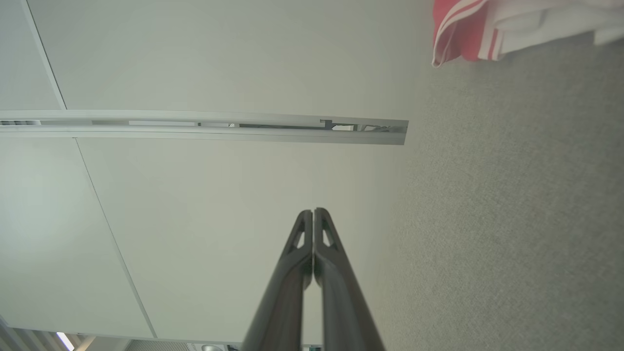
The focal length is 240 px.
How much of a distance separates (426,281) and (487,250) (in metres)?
0.099

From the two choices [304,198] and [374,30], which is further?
[304,198]

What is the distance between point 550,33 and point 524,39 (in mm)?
19

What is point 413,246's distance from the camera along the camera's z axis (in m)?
0.303

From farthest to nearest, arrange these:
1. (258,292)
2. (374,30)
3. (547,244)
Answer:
(258,292), (374,30), (547,244)

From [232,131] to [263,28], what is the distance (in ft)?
0.878

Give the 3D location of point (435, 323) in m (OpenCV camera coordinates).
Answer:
(0.124, 0.129, 0.238)

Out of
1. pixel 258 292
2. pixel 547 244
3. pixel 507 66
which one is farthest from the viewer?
pixel 258 292

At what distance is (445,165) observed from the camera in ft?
0.794

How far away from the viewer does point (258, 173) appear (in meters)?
0.728

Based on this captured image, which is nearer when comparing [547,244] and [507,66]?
[547,244]

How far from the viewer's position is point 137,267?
87.6 centimetres

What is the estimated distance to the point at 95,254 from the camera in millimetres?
863

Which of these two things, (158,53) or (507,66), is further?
(158,53)

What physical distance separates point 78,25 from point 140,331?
1.145 metres

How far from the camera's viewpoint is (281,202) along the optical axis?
0.765 metres

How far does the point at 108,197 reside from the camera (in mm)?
767

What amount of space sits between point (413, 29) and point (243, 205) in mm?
665

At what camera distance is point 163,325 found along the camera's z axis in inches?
38.94

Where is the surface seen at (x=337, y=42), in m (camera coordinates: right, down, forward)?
(0.061, -0.372, 0.583)

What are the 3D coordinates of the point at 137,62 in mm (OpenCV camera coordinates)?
(-454, -345, 610)

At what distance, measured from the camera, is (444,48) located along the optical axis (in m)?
0.198

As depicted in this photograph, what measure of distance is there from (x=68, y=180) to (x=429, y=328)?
3.421ft
